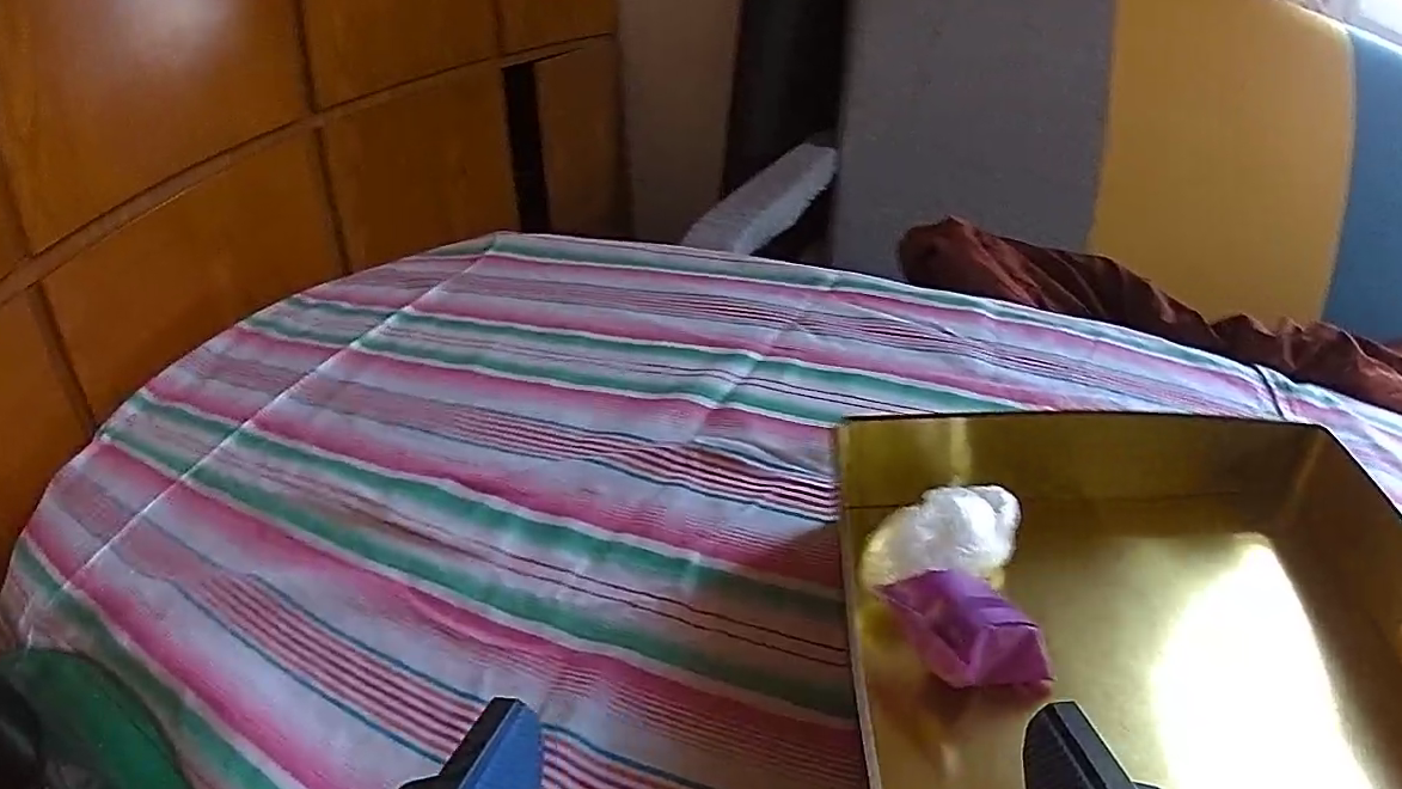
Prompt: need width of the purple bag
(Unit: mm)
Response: 37

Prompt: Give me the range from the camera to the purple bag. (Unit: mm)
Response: 241

